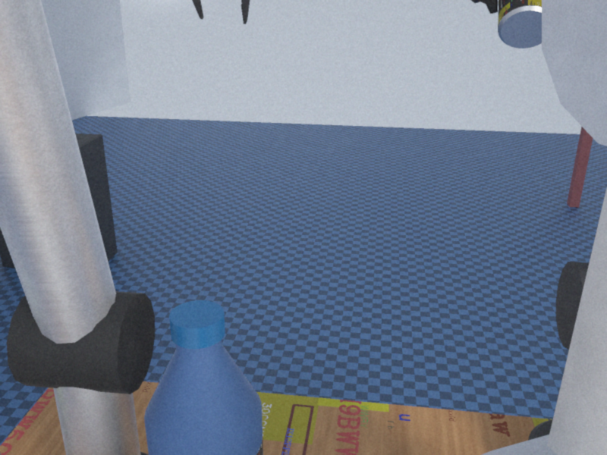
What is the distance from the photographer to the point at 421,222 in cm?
276.2

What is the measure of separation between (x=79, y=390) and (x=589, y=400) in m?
0.299

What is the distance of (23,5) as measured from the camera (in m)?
0.266

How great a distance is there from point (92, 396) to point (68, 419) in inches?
1.08

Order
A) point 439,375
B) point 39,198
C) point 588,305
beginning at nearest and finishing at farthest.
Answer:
1. point 588,305
2. point 39,198
3. point 439,375

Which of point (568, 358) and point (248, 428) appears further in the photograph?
point (248, 428)

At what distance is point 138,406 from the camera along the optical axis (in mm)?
586

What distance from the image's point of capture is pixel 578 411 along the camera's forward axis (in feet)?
0.826

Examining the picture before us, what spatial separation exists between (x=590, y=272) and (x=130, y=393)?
0.933 feet

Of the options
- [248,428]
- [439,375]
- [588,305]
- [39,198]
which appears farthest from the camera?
[439,375]

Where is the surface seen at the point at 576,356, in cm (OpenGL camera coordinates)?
(11.7, -5.5, -25.4)

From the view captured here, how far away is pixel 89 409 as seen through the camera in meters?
0.390

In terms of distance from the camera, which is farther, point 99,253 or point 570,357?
point 99,253

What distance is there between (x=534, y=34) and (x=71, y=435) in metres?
0.752

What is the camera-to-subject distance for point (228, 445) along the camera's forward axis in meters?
0.329

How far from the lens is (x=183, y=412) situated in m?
0.326

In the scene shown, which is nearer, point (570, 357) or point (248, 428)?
point (570, 357)

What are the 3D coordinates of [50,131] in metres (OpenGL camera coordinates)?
(-0.127, 0.048, -0.297)

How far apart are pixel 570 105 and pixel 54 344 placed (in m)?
0.314

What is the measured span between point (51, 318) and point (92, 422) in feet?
0.282

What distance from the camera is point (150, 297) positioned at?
6.896 feet

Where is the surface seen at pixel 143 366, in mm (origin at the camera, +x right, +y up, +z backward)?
(-109, -95, -407)

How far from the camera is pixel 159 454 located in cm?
33.4
